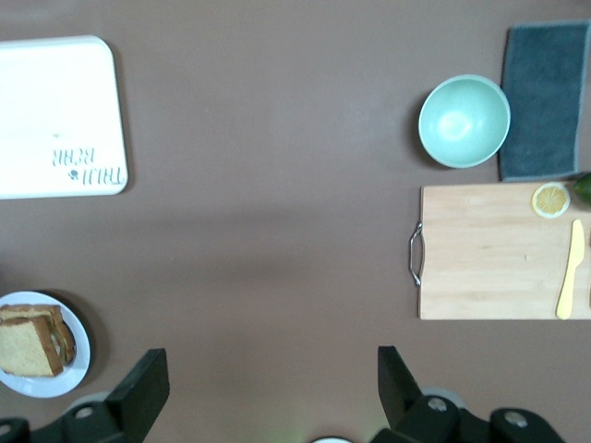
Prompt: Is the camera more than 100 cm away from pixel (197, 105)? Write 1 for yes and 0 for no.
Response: 0

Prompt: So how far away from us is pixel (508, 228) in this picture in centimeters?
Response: 59.6 cm

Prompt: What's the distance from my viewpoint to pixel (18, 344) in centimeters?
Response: 64.8 cm

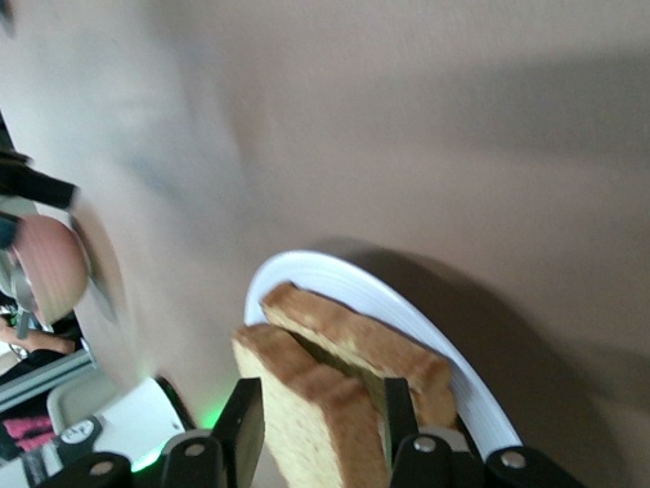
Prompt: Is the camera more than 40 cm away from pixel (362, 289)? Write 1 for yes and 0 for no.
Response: 0

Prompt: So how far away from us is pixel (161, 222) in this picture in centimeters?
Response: 51.0 cm

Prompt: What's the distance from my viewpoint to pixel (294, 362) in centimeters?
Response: 23.7 cm

